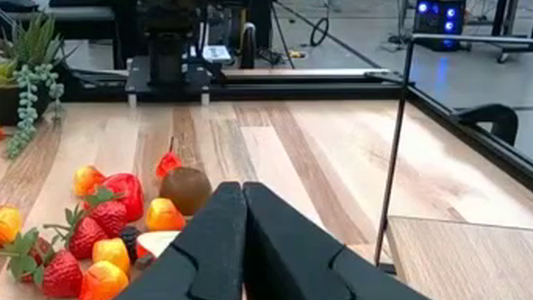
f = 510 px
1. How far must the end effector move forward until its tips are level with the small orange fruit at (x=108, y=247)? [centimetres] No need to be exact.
The small orange fruit at (x=108, y=247) lies ahead of the gripper tips, along the gripper axis, by 22 centimeters.
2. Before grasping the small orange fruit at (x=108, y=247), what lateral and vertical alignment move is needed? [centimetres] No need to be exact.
To line the gripper up with the small orange fruit at (x=108, y=247), it should move 7 centimeters to the left and 16 centimeters down.
